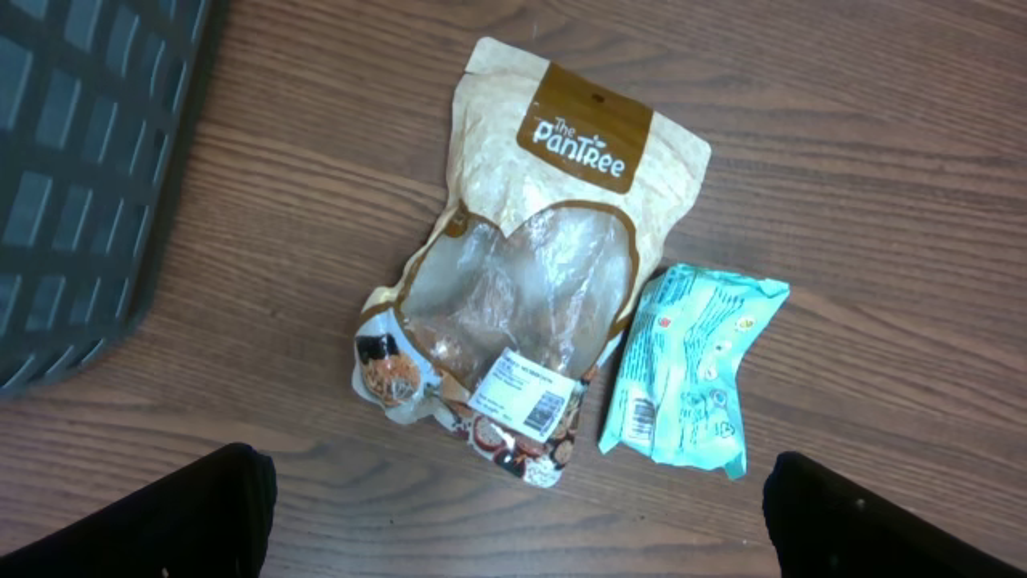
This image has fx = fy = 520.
Operator: In image coordinates where x increases rightward, what sign, positive or negative, does the horizontal displacement from the beige snack pouch to the teal packet located at (708, 310) have?
A. positive B. negative
Robot: A
Operator: From the camera's view, which side of the beige snack pouch faces away from the teal packet located at (708, 310), left or right, so a sideways reach there won't hit the teal packet located at (708, 310)?
A. right B. left
Robot: B
